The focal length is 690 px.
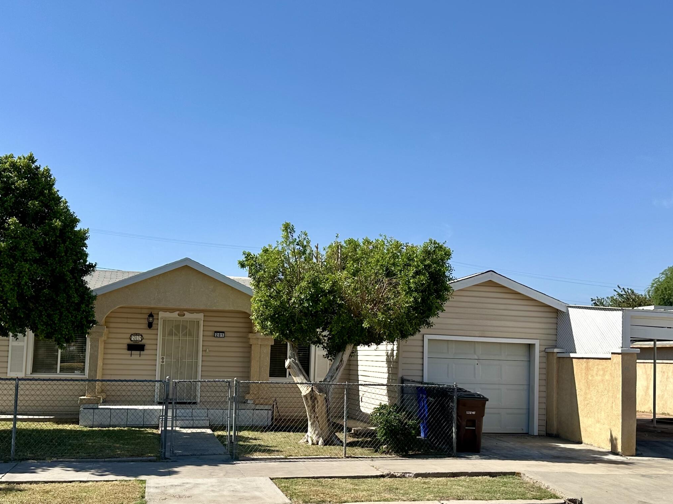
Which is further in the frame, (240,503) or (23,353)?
(23,353)

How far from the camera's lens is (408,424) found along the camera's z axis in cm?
1266

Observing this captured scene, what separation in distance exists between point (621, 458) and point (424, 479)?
4861 millimetres

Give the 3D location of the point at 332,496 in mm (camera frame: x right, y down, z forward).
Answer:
(-58, 3215, 9070)

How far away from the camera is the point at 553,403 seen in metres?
16.0

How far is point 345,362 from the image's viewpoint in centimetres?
1348

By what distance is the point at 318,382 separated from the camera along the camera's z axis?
12841mm

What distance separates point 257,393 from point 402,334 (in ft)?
19.2

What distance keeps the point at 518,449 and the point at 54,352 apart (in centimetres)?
1132

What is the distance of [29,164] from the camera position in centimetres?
1259

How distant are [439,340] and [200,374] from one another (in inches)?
251

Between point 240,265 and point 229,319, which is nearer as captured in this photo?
point 240,265

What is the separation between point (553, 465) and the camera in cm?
1191

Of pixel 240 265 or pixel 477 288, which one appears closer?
pixel 240 265

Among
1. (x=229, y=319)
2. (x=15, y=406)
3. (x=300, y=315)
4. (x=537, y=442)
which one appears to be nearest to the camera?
(x=15, y=406)

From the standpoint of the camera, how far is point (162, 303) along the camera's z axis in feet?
53.3

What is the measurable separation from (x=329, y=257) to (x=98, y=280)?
816 centimetres

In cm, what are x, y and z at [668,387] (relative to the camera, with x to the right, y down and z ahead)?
(1175, 482, 2460)

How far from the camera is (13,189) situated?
1215 cm

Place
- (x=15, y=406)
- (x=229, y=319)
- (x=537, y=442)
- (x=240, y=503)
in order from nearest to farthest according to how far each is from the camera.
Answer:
(x=240, y=503) → (x=15, y=406) → (x=537, y=442) → (x=229, y=319)

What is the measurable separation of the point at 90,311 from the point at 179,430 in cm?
366

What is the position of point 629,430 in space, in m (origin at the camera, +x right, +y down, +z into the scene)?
(5.71, 3.48, 13.53)

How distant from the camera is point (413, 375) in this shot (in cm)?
1536
